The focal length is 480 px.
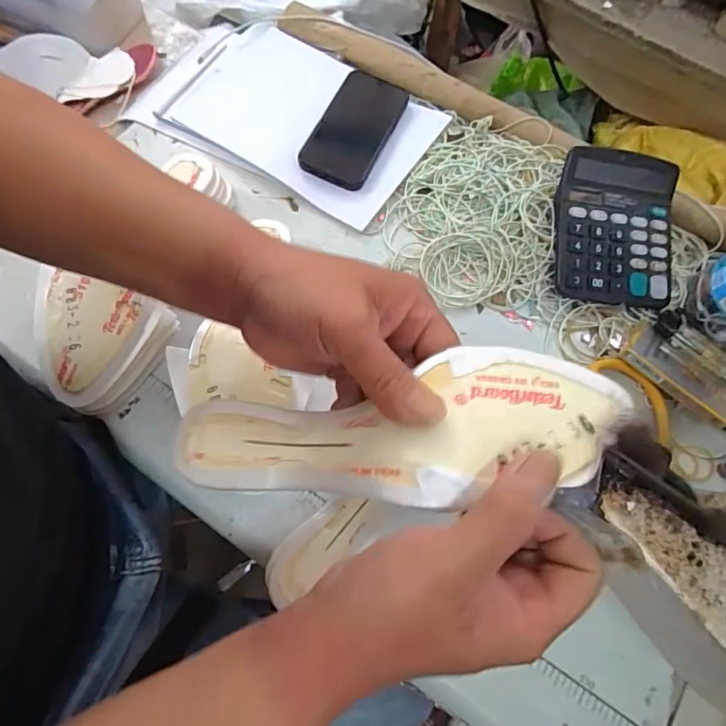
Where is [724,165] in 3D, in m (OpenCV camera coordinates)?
(0.597, -0.326, 0.796)

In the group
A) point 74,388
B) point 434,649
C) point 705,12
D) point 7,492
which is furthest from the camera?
point 705,12

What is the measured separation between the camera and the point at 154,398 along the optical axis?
428 mm

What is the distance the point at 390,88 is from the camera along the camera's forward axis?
0.54 m

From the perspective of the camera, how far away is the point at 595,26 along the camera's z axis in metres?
0.77

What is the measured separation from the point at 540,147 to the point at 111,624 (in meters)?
0.60

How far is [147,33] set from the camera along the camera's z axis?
63.0 cm

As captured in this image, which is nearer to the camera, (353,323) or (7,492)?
(353,323)

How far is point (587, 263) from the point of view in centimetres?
45.1

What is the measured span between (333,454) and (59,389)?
0.846 feet

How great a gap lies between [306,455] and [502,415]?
10.6cm

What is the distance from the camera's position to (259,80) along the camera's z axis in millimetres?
705

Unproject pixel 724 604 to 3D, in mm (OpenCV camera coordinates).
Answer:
(158, 105, 211)

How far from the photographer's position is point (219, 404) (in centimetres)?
29.1

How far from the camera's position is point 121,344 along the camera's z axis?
0.38m

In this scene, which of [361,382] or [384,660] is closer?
[384,660]

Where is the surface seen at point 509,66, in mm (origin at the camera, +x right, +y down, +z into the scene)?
(362, -731, 1189)

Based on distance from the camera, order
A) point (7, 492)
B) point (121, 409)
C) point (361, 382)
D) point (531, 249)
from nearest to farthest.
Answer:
point (361, 382)
point (7, 492)
point (121, 409)
point (531, 249)

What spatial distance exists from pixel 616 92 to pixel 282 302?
896mm

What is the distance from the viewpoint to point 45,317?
38.8 cm

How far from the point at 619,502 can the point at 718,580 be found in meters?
0.05

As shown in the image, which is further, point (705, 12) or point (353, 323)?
point (705, 12)

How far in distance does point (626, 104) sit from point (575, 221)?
582 millimetres
